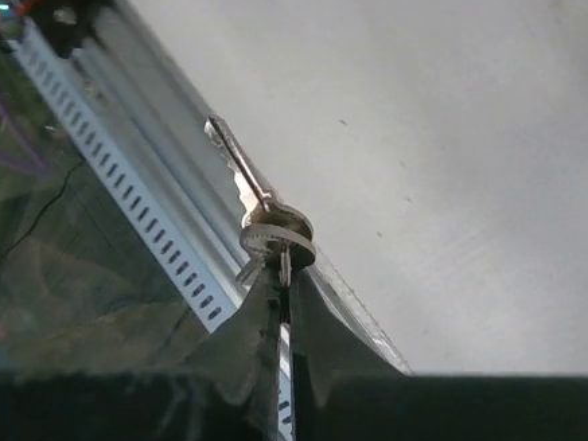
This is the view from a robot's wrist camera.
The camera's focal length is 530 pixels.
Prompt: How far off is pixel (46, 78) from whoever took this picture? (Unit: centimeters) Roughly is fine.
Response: 43 cm.

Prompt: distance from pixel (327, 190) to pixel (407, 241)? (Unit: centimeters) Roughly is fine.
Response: 6 cm.

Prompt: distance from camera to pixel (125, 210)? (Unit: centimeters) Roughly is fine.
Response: 43 cm.

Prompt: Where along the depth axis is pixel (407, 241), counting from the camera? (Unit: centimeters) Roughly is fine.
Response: 31 cm.

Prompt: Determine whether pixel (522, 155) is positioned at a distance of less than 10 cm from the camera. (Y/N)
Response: N.

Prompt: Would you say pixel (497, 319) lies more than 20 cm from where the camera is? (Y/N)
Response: Y.

